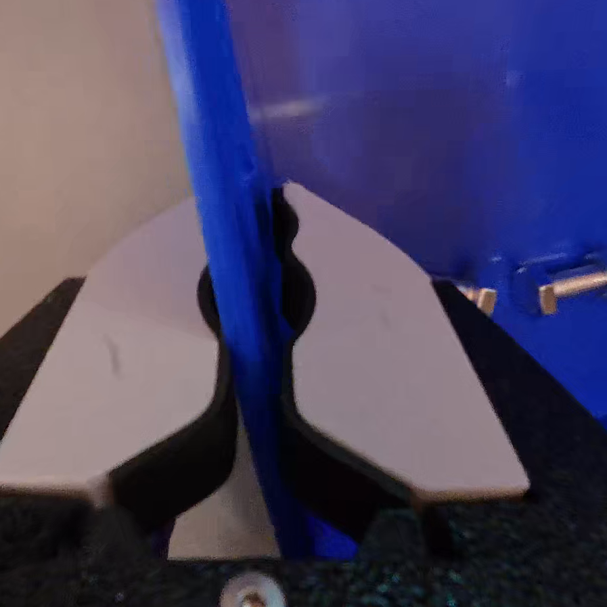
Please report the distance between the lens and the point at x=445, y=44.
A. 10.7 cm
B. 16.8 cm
B
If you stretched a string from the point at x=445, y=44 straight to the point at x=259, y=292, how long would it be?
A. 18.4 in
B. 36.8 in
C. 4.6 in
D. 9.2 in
C
